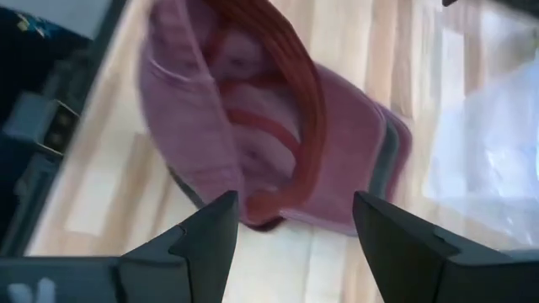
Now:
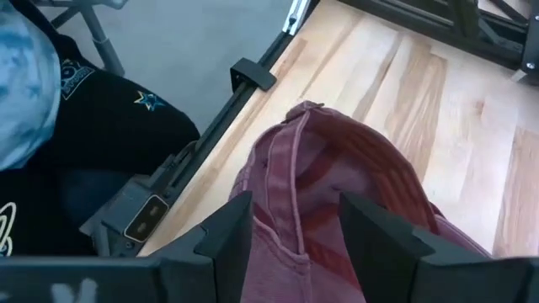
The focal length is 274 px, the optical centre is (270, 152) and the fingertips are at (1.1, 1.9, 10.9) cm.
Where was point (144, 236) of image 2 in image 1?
[62, 148]
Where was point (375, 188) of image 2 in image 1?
[268, 54]
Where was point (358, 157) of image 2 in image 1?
[247, 23]
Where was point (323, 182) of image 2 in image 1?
[222, 53]
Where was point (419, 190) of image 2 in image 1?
[301, 46]
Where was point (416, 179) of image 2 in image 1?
[297, 37]
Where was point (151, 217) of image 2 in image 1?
[63, 128]
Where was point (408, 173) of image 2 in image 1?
[290, 32]
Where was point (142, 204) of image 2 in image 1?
[49, 113]
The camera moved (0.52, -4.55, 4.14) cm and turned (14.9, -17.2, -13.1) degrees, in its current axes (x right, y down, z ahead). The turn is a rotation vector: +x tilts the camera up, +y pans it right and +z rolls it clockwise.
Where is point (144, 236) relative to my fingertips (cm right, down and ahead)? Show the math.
Match in image 1: (62, 148)
Lens distortion: small
With the camera's turn undone = (62, 148) rotated by (-14.9, 17.2, 13.1) degrees = (166, 183)
Disparity in y = 183 − 236 = -53 px
Pixels from centre = 183 − 152 = 31 px
Depth = (focal length × move down − pixels from centre × move ahead) ÷ disparity = (274 × (-4.55) − 31 × 4.14) ÷ (-53) = (-1246.7 − 128.34) ÷ (-53) = -1375.04 ÷ (-53) = 25.9 cm
Right of the camera = (x − centre x) × depth ÷ focal length = (144 − 270) × 25.9 ÷ 274 = -11.9 cm
Down from the camera = (y − centre y) × depth ÷ focal length = (236 − 152) × 25.9 ÷ 274 = 7.9 cm
Offset = (right, down, depth) − fingertips = (-11.9, 7.9, 25.9) − (1.1, 1.9, 10.9) = (-13.0, 6.0, 15.0) cm
Would closing now pinch that exact spot? no
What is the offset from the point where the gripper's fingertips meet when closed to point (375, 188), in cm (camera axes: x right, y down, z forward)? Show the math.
Match in image 1: (268, 54)
Lens distortion: small
With the camera's turn undone = (268, 54) rotated by (-14.9, 17.2, 13.1) degrees = (365, 137)
Disparity in y = 137 − 188 = -51 px
Pixels from centre = 137 − 152 = -15 px
Depth = (focal length × move down − pixels from centre × move ahead) ÷ disparity = (274 × (-4.55) − (-15) × 4.14) ÷ (-51) = (-1246.7 − (-62.1)) ÷ (-51) = -1184.6 ÷ (-51) = 23.2 cm
Right of the camera = (x − centre x) × depth ÷ focal length = (375 − 270) × 23.2 ÷ 274 = 8.9 cm
Down from the camera = (y − centre y) × depth ÷ focal length = (188 − 152) × 23.2 ÷ 274 = 3.0 cm
Offset = (right, down, depth) − fingertips = (8.9, 3.0, 23.2) − (1.1, 1.9, 10.9) = (7.8, 1.1, 12.3) cm
Would closing now pinch that exact spot? no
